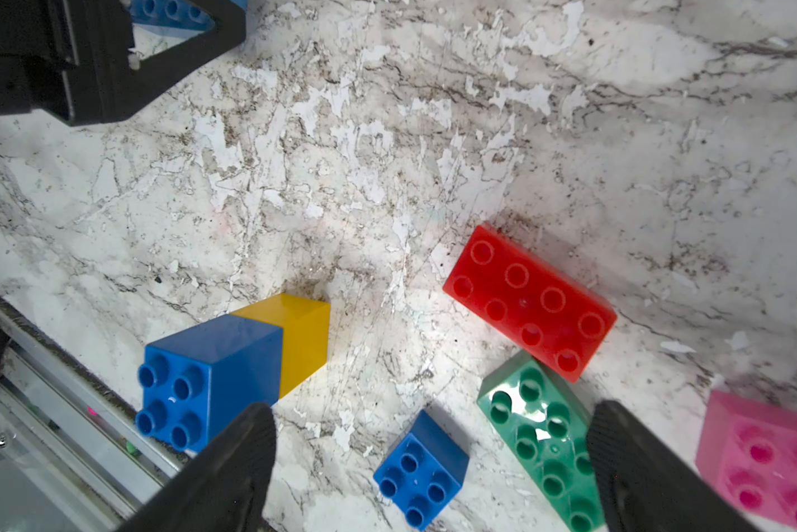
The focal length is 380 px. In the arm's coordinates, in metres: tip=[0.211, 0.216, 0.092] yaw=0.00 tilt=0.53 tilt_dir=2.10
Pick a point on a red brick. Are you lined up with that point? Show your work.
Red brick: pixel (529, 301)
Going straight down, the gripper lands at: (476, 324)
Offset right in the image ≈ 0.024 m
Offset up in the image ≈ 0.016 m
Image right, in the arm's axes = (cos(yaw), sin(yaw)) = (cos(0.00), sin(0.00)) = (1.000, 0.000)
Image up, in the arm's axes = (-sin(yaw), cos(yaw)) = (0.000, 1.000)
Move = offset right × image right + offset up × image up = 0.024 × (1.000, 0.000) + 0.016 × (0.000, 1.000) = (0.024, 0.016) m
Target = tip + move = (0.211, 0.216) + (0.024, 0.016) = (0.235, 0.232) m
Distance to move = √(0.024² + 0.016²) = 0.029 m
Lined up (within 0.02 m)? 0.029 ≥ 0.02, so no
